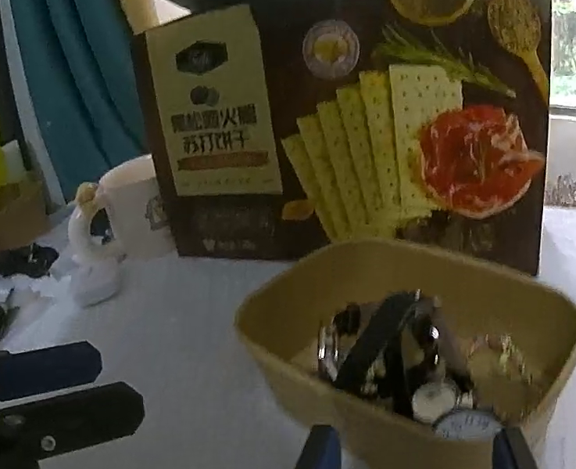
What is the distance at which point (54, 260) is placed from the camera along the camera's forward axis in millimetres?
497

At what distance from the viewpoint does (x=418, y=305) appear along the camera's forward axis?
0.188 metres

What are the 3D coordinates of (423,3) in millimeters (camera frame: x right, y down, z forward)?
(75, -148, 270)

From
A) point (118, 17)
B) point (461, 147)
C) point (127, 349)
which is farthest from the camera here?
point (118, 17)

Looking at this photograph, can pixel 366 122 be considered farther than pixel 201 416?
Yes

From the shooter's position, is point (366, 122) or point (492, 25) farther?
point (366, 122)

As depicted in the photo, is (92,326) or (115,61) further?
(115,61)

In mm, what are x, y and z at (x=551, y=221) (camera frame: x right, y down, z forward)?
(234, -17, 385)

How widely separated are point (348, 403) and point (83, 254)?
1.152 ft

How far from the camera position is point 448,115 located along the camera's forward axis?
29.6 cm

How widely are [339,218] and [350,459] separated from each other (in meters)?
0.195

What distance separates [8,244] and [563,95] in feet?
6.818

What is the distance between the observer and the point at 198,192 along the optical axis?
414 mm

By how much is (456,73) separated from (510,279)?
13.9 cm

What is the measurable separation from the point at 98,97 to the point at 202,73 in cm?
33.9

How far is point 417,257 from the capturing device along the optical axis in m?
0.275

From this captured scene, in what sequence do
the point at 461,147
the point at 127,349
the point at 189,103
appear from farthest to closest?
the point at 189,103 → the point at 127,349 → the point at 461,147

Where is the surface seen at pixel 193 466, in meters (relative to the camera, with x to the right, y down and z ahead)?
(-0.056, 0.118, 0.231)

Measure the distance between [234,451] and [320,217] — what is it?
0.641ft

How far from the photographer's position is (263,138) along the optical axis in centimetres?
36.3

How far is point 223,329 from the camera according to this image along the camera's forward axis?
339 millimetres

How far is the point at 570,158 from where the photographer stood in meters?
1.636

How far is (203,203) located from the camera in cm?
41.9
